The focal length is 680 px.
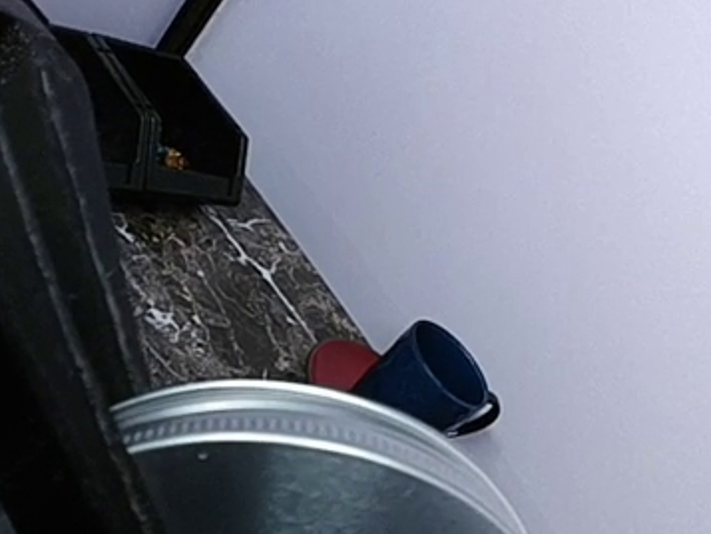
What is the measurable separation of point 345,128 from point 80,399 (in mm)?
699

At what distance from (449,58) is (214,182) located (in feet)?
0.882

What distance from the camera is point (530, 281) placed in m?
0.626

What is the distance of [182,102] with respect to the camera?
67.5cm

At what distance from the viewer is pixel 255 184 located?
802 millimetres

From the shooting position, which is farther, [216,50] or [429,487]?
[216,50]

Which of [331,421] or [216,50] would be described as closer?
[331,421]

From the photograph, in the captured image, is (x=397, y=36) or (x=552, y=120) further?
(x=397, y=36)

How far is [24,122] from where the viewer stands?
7.2 cm

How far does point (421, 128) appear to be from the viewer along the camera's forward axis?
2.263 ft

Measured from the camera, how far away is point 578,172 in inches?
23.84

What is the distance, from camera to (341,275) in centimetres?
73.5

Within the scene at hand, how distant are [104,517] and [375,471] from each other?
0.027 metres

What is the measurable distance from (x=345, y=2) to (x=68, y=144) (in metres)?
0.721

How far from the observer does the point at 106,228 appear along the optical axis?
80 mm

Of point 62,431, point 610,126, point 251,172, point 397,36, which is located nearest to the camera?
point 62,431

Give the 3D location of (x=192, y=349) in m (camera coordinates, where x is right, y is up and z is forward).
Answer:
(-0.121, -0.061, 0.493)

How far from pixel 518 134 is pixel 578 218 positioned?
98 millimetres

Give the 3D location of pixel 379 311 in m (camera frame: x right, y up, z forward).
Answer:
(0.025, -0.046, 0.710)

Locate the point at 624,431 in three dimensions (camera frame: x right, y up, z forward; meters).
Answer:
(0.246, -0.140, 0.574)

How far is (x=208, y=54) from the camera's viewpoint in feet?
2.785

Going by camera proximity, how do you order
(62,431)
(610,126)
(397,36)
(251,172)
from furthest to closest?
(251,172) > (397,36) > (610,126) > (62,431)

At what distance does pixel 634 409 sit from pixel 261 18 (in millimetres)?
604
